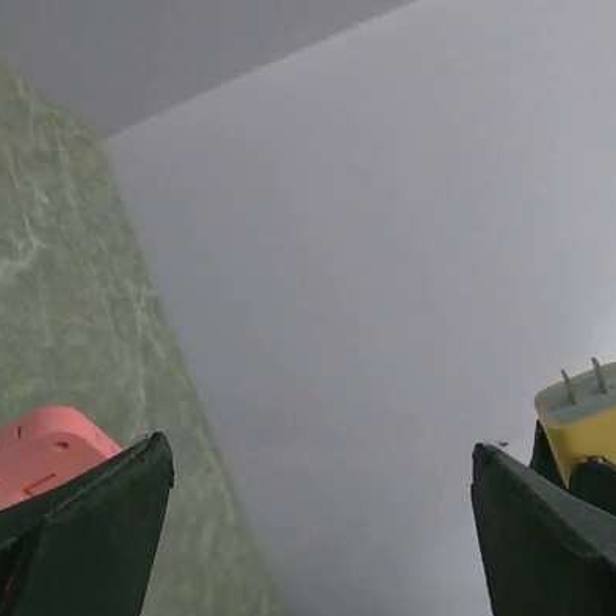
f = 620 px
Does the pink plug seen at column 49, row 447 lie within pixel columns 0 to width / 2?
Yes.

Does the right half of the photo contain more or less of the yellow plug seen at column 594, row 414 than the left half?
More.

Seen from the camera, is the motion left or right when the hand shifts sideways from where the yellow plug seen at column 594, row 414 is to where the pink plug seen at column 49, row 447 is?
Left.

